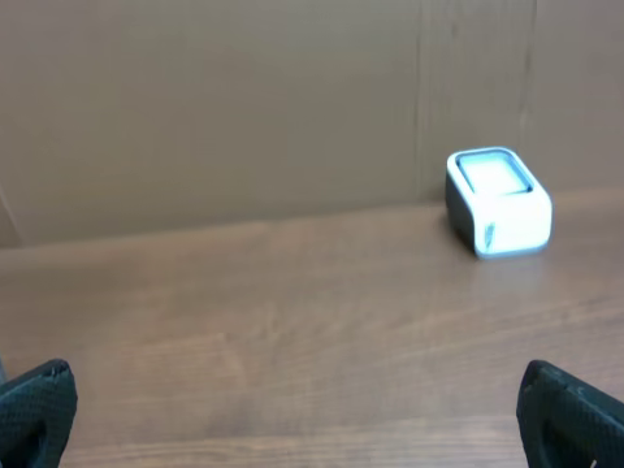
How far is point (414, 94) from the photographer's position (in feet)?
1.93

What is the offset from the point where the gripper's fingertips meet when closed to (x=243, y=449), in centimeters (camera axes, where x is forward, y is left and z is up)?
(21.2, 4.4, -12.4)

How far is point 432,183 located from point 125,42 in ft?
1.56

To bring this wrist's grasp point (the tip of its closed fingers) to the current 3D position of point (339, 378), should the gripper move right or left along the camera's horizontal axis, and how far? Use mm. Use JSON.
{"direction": "right", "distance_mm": 30}

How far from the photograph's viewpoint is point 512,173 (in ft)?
1.72

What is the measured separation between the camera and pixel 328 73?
0.57 m

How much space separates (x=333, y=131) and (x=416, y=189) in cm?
15.6

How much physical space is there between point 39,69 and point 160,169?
20.8 cm

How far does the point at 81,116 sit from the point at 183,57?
0.18 meters

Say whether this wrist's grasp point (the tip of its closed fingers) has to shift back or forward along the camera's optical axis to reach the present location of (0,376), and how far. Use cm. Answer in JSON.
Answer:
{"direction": "forward", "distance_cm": 16.5}

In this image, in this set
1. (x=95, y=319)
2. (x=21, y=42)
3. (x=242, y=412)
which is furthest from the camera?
(x=21, y=42)

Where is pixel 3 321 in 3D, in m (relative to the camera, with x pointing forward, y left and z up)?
(0.471, 0.362, -0.103)

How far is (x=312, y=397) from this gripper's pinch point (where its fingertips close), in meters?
0.27

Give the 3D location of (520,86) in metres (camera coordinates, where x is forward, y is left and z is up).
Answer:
(0.587, -0.283, 0.201)

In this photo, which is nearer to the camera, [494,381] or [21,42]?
[494,381]

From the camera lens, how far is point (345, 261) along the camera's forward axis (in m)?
0.52

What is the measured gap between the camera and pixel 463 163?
1.783 ft

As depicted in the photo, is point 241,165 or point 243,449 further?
point 241,165

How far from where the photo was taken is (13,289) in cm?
53.4

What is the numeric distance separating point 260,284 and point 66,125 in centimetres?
38.4

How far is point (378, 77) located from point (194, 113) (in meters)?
0.26

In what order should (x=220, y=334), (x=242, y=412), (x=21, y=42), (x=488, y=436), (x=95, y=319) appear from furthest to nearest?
(x=21, y=42) → (x=95, y=319) → (x=220, y=334) → (x=242, y=412) → (x=488, y=436)

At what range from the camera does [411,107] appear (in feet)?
1.95

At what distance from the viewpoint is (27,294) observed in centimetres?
51.8

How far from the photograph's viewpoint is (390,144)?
0.62 m

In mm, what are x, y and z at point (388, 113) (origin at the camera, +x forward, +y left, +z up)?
(599, -106, 169)

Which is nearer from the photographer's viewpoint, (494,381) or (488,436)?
(488,436)
